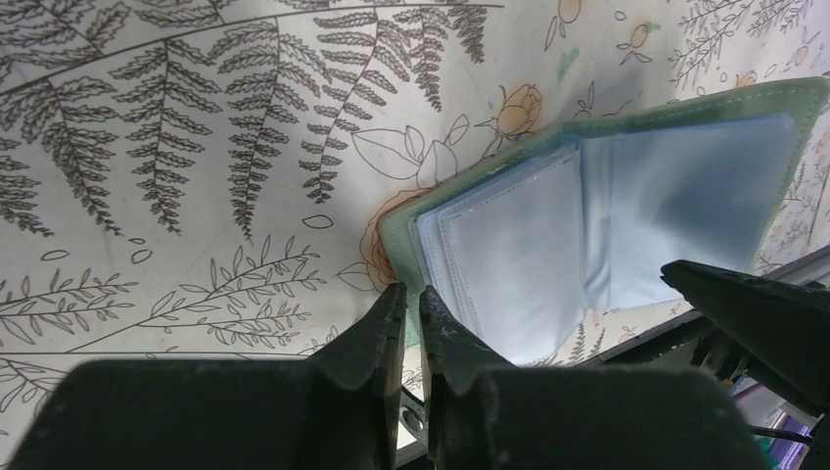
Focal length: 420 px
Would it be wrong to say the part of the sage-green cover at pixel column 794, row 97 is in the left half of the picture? Yes
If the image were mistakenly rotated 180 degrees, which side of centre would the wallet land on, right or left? Left
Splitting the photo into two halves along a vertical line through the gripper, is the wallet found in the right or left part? Right
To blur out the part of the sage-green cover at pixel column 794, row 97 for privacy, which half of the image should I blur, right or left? Right
